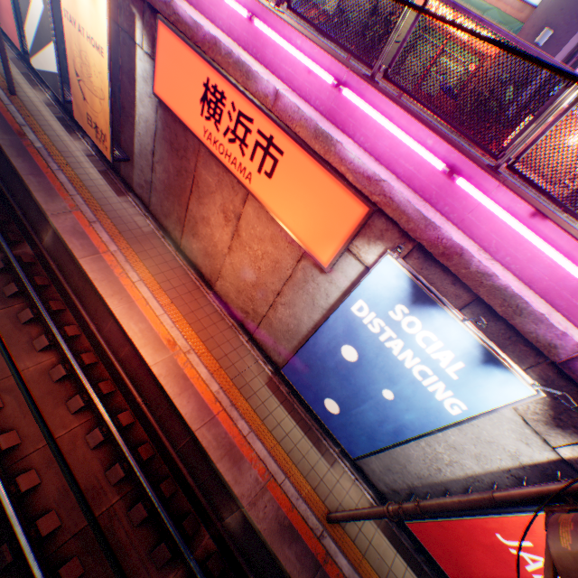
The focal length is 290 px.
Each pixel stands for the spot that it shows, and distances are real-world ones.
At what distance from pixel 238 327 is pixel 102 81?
798 centimetres

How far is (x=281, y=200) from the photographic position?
19.9 feet

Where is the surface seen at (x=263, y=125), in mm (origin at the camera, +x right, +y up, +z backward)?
(-507, 3228, -5691)

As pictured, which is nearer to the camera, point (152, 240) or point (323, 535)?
point (323, 535)

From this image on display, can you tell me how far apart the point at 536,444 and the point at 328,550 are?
5.03m

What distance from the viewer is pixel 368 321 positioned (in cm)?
507

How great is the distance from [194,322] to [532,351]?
782 centimetres

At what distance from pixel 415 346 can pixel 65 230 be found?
404 inches

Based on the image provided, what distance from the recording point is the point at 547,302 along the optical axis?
4.12 m

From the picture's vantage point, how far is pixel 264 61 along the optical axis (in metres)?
5.71

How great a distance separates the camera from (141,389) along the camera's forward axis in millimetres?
7988

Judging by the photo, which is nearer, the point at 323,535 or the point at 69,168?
the point at 323,535

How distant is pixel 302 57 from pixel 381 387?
6.04 m

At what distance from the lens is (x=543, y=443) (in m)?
4.52

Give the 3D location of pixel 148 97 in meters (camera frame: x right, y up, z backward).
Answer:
(-3.94, 5.39, -8.12)

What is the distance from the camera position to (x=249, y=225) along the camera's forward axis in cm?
723

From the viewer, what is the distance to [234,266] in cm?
827

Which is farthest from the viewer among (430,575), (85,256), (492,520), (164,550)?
(85,256)

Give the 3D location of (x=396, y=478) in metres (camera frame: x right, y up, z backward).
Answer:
(2.59, -4.58, -6.99)

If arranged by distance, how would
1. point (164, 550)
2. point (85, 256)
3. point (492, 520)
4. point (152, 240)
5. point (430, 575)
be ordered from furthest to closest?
point (152, 240) > point (85, 256) > point (430, 575) > point (164, 550) > point (492, 520)

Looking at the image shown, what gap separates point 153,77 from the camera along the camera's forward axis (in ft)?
25.2

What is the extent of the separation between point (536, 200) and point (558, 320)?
355 inches

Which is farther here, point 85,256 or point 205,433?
point 85,256
